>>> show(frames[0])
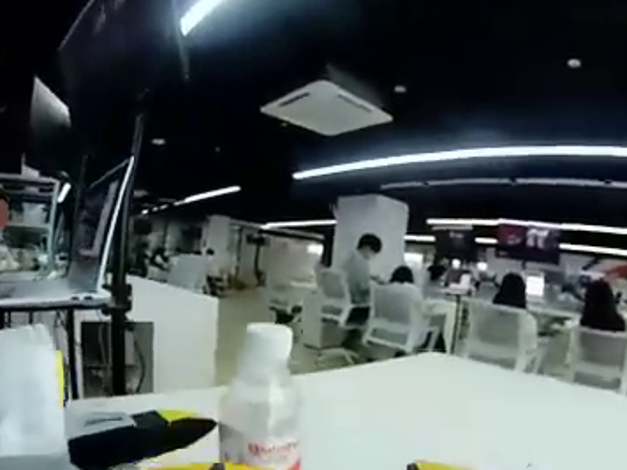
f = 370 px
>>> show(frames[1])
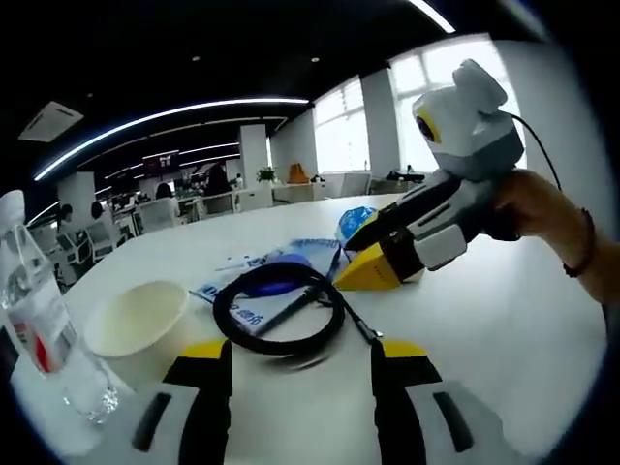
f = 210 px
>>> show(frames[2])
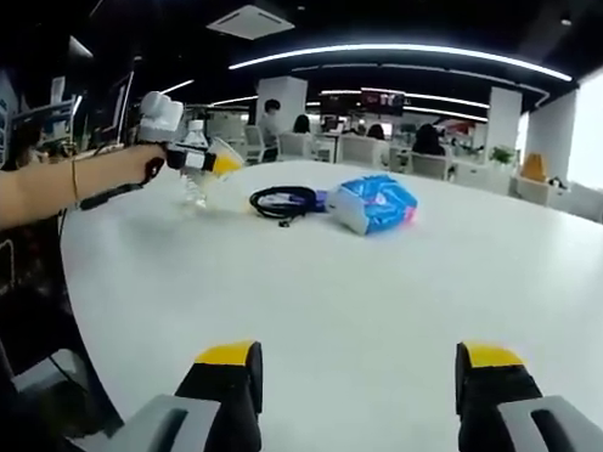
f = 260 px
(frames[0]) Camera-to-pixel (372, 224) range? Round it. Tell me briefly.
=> Looks like 5.7 metres.
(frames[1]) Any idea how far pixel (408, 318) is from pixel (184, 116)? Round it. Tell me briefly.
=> They're about 5.3 metres apart.
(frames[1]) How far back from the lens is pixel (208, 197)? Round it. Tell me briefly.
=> 2.5 metres from the camera.
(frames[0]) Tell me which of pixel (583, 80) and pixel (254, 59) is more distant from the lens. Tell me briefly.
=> Pixel (254, 59) is farther.
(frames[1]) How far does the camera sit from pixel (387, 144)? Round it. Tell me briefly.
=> Roughly 2.7 metres from the viewpoint.
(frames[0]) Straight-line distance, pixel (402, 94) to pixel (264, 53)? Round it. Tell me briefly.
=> Just about 1.5 metres.
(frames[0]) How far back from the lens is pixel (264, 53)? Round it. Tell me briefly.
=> Its depth is about 3.4 metres.
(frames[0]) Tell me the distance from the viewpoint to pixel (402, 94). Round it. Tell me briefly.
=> About 3.8 metres from the camera.
